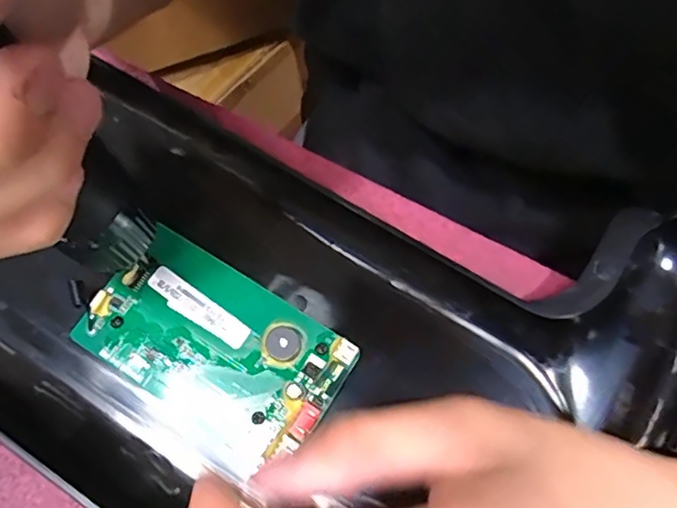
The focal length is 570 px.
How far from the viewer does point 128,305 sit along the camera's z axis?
239 mm

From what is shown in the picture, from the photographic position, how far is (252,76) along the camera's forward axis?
0.59m

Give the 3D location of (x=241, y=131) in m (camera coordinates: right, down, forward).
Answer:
(-0.045, -0.057, 0.265)

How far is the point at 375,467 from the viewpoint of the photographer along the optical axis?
14.1 centimetres

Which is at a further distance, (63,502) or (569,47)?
(569,47)

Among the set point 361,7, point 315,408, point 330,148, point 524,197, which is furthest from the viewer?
point 330,148

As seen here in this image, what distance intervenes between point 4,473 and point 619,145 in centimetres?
32.9

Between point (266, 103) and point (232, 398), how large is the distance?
0.52 metres

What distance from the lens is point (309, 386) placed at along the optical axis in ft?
0.74

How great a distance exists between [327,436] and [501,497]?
4.7 cm

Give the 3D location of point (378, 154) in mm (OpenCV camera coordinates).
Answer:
(28, -70, 397)

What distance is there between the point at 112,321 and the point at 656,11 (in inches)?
10.82

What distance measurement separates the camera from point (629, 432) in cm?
21.2

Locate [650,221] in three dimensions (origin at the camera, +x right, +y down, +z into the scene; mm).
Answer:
(127, -13, 231)

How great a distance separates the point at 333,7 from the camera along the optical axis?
0.33 meters

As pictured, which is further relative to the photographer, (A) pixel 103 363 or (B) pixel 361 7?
(B) pixel 361 7

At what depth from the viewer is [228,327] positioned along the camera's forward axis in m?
0.24

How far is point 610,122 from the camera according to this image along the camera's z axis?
0.30 metres

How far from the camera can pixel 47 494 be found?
22.6cm

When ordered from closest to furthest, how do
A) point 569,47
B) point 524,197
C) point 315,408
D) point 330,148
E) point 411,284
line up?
point 315,408
point 411,284
point 569,47
point 524,197
point 330,148

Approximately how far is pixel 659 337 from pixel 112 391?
22.0 cm

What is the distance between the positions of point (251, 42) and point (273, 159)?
0.37m

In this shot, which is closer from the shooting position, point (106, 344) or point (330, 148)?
point (106, 344)
